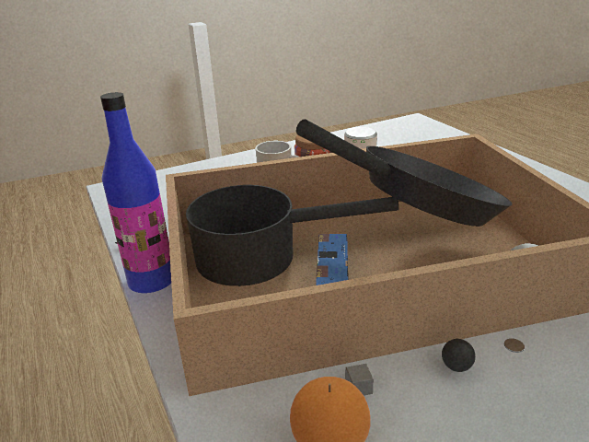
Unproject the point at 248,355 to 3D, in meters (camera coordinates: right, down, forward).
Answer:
(-0.055, 0.160, 0.620)

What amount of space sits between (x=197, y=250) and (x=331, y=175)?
301 millimetres

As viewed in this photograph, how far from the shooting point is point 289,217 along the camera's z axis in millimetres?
818

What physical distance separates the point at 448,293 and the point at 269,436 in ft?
0.901

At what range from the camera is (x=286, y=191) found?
3.170 ft

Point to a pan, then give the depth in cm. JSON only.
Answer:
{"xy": [413, 185], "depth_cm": 72.9}

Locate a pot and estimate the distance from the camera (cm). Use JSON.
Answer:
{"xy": [260, 246], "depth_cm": 78.5}

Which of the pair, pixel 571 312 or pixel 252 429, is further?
pixel 571 312

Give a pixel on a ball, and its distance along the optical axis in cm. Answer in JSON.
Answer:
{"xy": [458, 354], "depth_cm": 62.3}

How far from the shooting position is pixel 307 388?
1.769 ft

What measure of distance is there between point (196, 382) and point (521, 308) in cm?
43.1

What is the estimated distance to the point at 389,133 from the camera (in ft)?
4.521

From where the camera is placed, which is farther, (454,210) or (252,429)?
(454,210)

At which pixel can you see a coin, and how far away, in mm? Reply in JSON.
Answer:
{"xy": [513, 345], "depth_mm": 677}

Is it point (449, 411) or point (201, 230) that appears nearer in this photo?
point (449, 411)

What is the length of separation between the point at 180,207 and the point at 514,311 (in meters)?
0.569

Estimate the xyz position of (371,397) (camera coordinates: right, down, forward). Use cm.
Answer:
(9.1, 20.8, 61.6)

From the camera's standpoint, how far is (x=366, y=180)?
3.263 feet

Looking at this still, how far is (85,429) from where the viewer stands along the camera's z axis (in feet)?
5.363

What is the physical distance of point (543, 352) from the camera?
66.8cm

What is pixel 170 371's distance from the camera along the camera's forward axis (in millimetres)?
665
